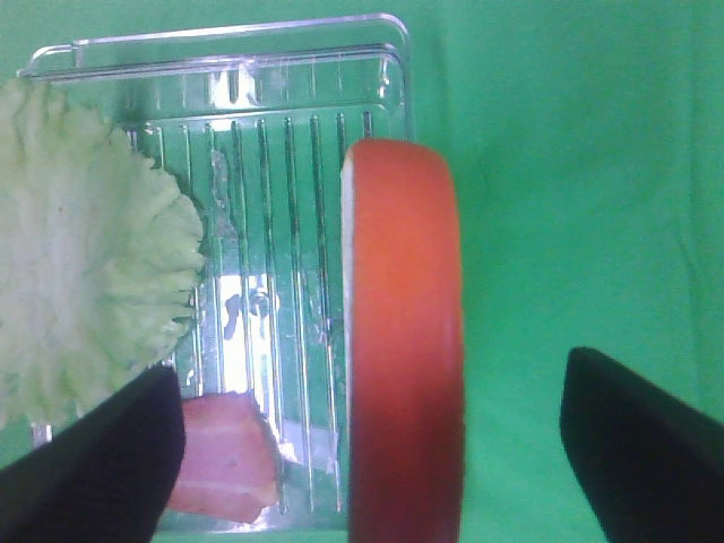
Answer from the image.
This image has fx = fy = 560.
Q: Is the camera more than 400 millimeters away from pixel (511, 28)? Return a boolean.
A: false
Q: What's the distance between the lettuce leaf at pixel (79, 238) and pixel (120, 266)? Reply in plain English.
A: Measured point to point, the lettuce leaf at pixel (79, 238) and pixel (120, 266) are 20 millimeters apart.
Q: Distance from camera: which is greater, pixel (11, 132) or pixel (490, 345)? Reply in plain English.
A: Of pixel (11, 132) and pixel (490, 345), the one farther from the camera is pixel (490, 345).
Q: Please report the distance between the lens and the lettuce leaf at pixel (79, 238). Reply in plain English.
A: In this image, the depth of the lettuce leaf at pixel (79, 238) is roughly 205 millimeters.
